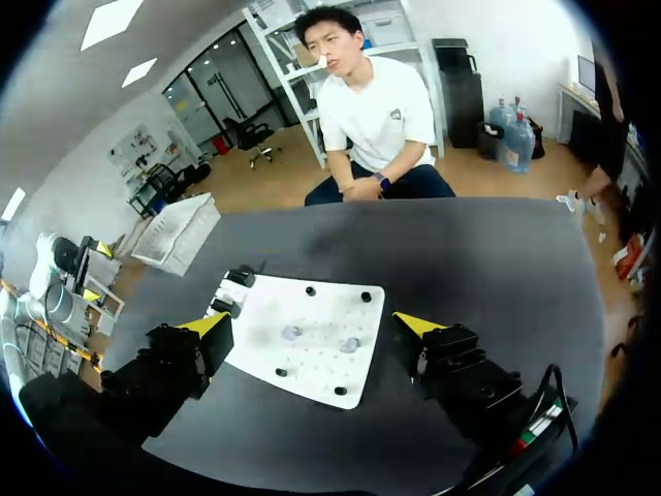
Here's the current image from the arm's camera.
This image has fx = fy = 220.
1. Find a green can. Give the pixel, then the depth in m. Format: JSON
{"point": null, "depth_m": null}
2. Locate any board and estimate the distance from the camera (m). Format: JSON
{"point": [310, 310], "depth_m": 0.29}
